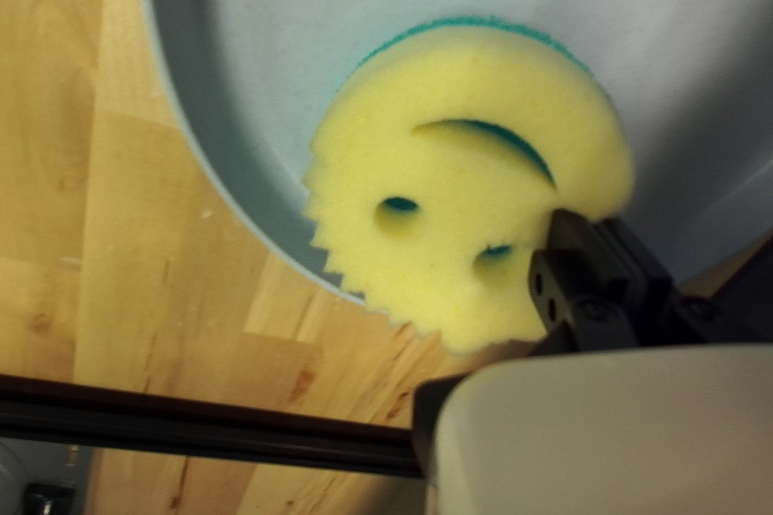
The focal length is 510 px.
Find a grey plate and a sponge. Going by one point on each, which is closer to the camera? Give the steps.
Grey plate: pixel (717, 68), depth ≈ 18.2 cm
Sponge: pixel (469, 142), depth ≈ 13.9 cm
Comparison: 13.9 < 18.2
Closer to the camera: sponge
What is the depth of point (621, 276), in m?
0.116
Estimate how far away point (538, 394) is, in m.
0.072
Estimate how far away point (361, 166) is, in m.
0.144
